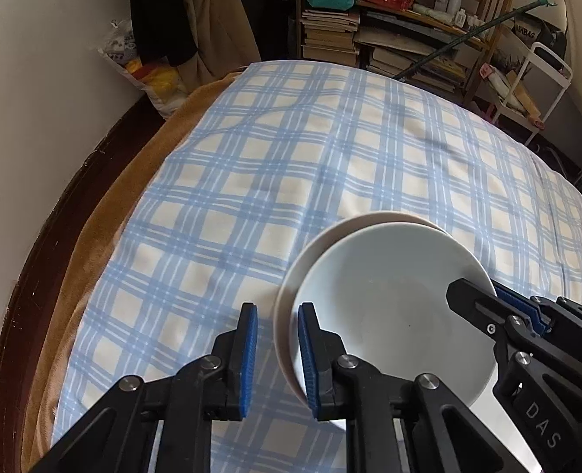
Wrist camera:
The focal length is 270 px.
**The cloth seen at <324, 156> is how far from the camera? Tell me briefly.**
About 26.0 cm.

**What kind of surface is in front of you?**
It's a flat surface covered with a white and light blue checked cloth.

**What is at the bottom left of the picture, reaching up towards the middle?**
A black gripper finger

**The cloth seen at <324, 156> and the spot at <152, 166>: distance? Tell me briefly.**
The distance is about 25.3 cm.

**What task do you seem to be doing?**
I seem to be handling a pair of pale round dishes, perhaps to pick one up or separate them.

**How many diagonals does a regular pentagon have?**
A regular pentagon has five diagonals.

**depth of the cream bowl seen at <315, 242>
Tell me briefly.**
The camera is 15.5 cm from the cream bowl seen at <315, 242>.

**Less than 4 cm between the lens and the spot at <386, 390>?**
No

